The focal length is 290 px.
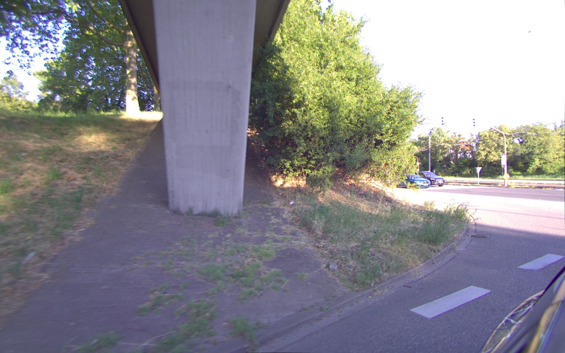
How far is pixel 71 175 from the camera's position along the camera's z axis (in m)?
6.05

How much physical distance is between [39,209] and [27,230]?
655mm

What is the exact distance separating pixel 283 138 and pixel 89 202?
5.23 m

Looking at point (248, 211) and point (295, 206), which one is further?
point (295, 206)

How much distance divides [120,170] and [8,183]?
211cm

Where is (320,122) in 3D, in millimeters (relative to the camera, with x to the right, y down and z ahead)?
(1131, -1321, 7896)

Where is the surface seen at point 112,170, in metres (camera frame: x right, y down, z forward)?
(-3.86, -0.06, 6.77)

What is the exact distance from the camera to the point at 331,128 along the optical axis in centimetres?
848

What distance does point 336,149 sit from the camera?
8422 millimetres

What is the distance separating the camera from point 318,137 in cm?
887

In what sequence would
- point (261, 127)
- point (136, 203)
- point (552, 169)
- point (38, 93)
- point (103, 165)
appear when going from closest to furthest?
point (136, 203) < point (103, 165) < point (261, 127) < point (38, 93) < point (552, 169)

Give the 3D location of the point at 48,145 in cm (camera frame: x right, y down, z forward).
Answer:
(-536, -61, 679)

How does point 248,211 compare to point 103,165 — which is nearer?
point 248,211

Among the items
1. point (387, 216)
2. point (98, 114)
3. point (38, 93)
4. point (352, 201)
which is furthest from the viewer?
point (38, 93)

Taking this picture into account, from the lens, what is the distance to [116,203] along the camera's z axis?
543 centimetres

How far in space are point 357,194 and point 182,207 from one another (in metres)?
6.38

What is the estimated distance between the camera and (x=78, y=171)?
20.6 feet

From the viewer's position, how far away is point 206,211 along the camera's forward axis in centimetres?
584

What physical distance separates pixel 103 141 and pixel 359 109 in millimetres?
7625

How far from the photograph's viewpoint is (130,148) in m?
8.56

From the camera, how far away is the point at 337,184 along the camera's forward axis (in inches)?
413

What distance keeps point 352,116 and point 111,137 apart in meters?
7.46

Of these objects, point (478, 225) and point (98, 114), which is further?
point (98, 114)
